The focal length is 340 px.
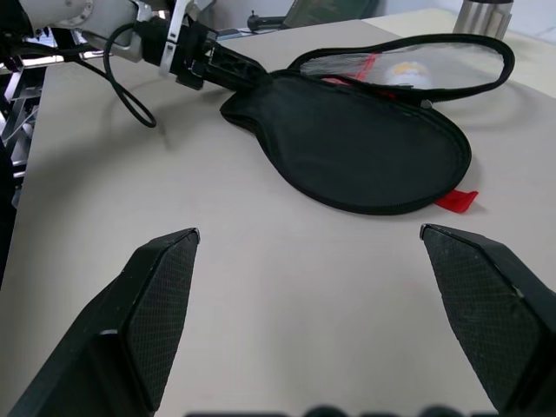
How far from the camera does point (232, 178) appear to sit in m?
0.30

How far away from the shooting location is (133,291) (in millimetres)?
65

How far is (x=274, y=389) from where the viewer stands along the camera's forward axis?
0.17 m

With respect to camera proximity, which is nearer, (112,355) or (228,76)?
(112,355)

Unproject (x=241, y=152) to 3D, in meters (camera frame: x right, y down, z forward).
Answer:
(-0.031, -0.055, 0.332)

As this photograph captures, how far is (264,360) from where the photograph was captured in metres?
0.18

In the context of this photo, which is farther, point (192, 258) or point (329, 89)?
point (329, 89)

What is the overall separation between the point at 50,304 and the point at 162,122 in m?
0.22

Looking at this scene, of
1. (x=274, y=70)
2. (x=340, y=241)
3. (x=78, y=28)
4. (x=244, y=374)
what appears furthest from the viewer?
(x=274, y=70)

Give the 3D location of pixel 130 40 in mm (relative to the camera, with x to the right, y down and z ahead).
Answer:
(-154, -181, 364)

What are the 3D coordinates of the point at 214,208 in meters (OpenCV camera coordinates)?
(-0.049, -0.001, 0.276)

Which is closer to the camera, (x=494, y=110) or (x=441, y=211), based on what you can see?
(x=441, y=211)

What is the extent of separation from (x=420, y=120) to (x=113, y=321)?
0.36m

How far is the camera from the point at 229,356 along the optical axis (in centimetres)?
18.6

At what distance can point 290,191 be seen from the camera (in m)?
0.29

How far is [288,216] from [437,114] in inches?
8.01

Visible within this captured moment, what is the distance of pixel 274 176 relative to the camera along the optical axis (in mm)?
305

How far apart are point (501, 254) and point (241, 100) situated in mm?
357

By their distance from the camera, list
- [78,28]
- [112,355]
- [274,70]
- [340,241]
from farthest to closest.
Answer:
[274,70], [78,28], [340,241], [112,355]

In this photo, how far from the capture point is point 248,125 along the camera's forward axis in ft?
1.17

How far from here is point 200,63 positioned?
0.38 metres

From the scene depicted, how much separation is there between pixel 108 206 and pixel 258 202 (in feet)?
0.41

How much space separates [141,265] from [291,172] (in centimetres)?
23.5
